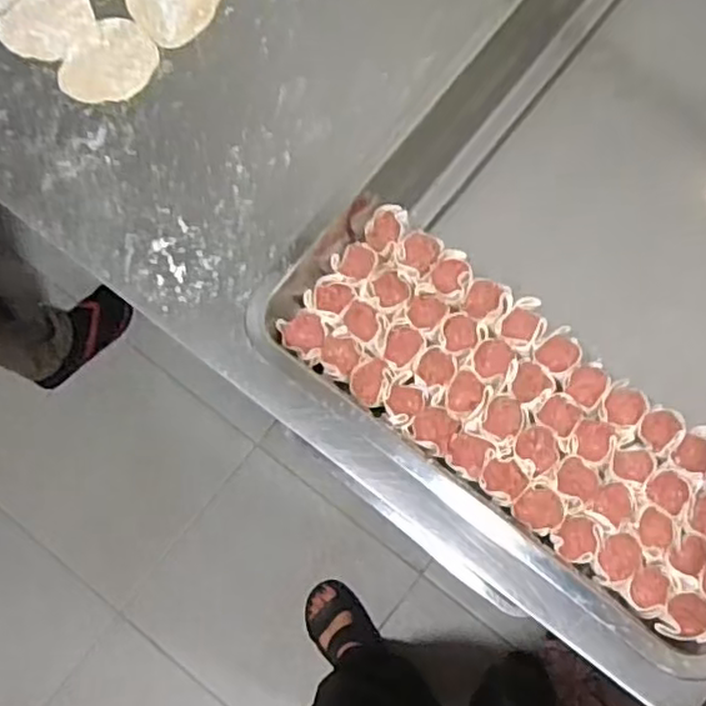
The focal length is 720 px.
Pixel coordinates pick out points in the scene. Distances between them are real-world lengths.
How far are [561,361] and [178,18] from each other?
1.382ft

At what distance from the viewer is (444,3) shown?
0.619m

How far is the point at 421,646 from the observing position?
1.211 metres

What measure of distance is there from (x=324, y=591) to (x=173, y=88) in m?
0.848

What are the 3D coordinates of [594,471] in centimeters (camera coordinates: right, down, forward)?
(15.9, 8.1, 44.4)

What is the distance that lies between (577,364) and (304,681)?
97.7cm

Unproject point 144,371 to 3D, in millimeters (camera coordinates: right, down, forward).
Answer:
(-379, 63, 1466)

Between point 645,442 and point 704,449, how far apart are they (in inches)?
1.44

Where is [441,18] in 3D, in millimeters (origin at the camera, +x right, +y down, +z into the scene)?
(78, -248, 615)

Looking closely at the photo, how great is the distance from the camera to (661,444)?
438 mm

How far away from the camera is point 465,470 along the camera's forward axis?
460 millimetres

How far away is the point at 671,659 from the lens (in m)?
0.376

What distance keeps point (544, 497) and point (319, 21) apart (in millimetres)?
424

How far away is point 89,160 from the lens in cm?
63.9

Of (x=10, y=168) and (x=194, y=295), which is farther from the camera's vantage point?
(x=10, y=168)

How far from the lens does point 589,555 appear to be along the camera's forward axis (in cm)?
42.3

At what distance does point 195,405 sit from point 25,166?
811mm

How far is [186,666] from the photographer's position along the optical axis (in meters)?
1.301

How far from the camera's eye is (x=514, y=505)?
17.61 inches
